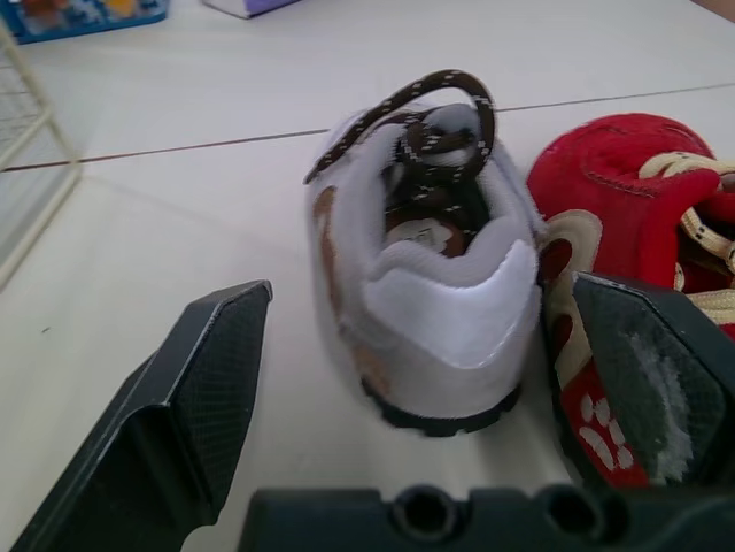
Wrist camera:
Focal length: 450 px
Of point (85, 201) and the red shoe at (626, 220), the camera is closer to the red shoe at (626, 220).
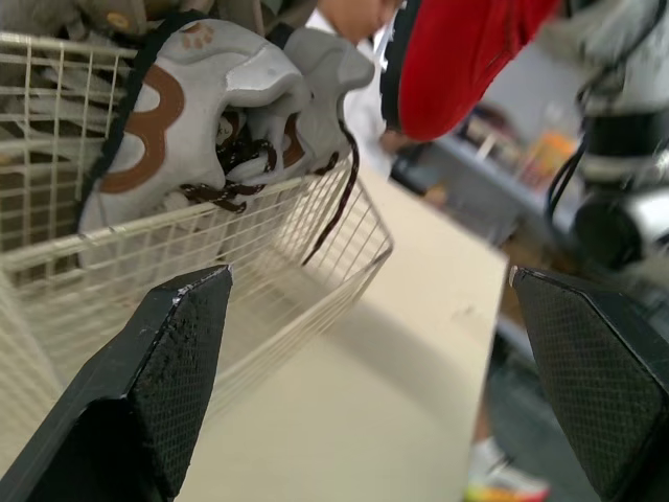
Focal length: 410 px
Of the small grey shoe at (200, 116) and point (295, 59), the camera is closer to the small grey shoe at (200, 116).
